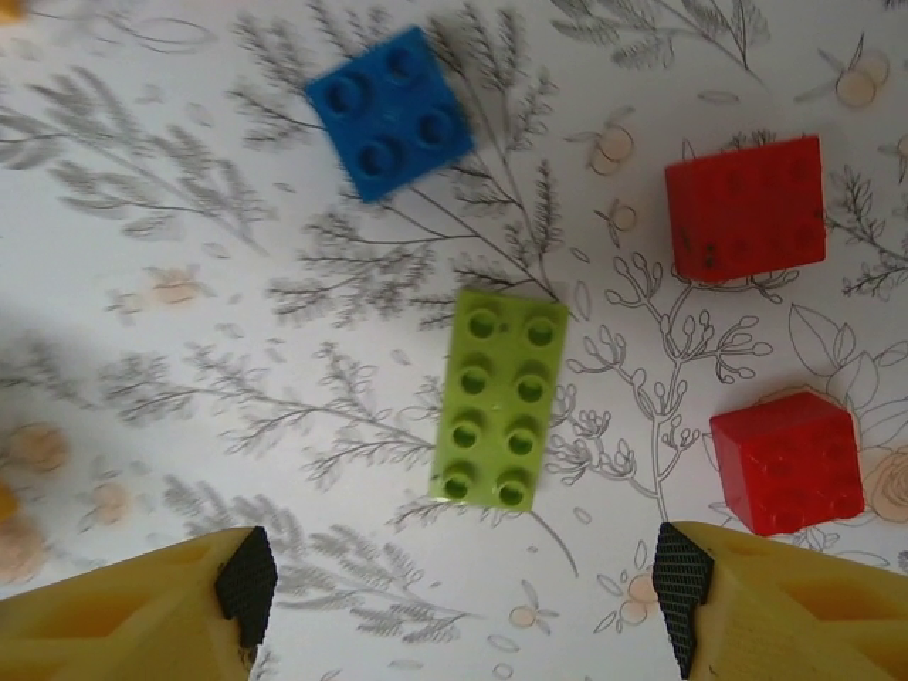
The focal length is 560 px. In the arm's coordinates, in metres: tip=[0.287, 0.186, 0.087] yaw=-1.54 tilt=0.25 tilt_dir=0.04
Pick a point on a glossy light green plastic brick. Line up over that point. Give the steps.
Glossy light green plastic brick: at (505, 339)
Where the gripper would land: (462, 425)
Gap right in the picture ≈ 0.013 m
Gap up in the picture ≈ 0.024 m
Picture right, in the arm's axes = (cos(yaw), sin(yaw)) = (cos(-1.54), sin(-1.54)) = (0.031, -1.000)
Picture up, in the arm's axes = (-sin(yaw), cos(yaw)) = (1.000, 0.031)
Move = gap right · picture right + gap up · picture up = 0.013 · (0.031, -1.000) + 0.024 · (1.000, 0.031) = (0.024, -0.012) m
Goal = tip + move = (0.287, 0.186) + (0.024, -0.012) = (0.311, 0.174) m
Length of the move = √(0.024² + (-0.012)²) = 0.027 m
Lined up to begin with (within 0.02 m)? 0.027 ≥ 0.02, so no
